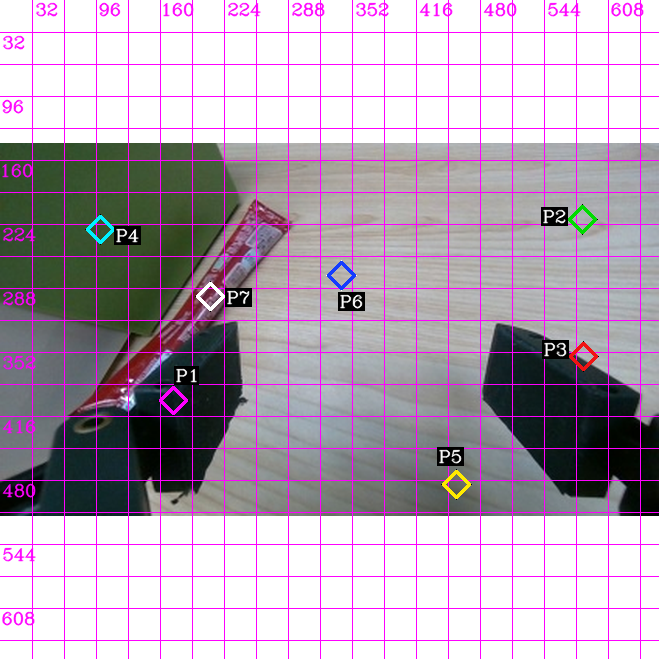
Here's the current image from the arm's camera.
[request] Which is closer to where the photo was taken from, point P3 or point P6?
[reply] Point P3.
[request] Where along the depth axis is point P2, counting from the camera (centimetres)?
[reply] 17.3 cm.
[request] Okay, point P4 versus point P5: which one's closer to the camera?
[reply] Point P5.
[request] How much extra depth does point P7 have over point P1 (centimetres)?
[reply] 11.1 cm.
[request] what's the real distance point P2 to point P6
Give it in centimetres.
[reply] 12.7 cm.
